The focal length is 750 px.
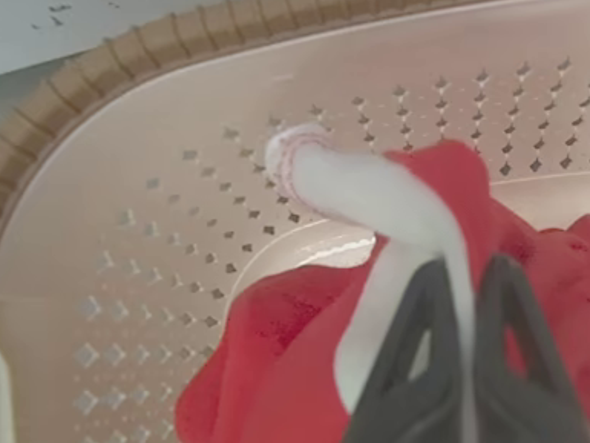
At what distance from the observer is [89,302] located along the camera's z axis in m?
0.238

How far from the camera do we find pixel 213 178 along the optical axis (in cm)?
25.5

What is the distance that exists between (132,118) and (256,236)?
0.302 ft

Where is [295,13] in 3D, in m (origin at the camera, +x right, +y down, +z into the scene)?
(0.000, -0.051, 0.191)

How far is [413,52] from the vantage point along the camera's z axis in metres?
0.207

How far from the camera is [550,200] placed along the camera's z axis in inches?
11.69

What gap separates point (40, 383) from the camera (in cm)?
21.9

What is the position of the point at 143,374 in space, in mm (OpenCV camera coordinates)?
(-48, 50, 264)

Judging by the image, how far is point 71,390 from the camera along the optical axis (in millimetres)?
232

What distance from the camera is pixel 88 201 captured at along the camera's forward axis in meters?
0.225

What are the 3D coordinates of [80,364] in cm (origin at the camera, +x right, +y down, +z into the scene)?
(-5.9, 4.1, 23.6)

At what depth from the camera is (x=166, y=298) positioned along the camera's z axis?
0.897 feet

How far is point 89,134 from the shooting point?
211 millimetres

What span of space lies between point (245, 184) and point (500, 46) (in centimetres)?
10.2
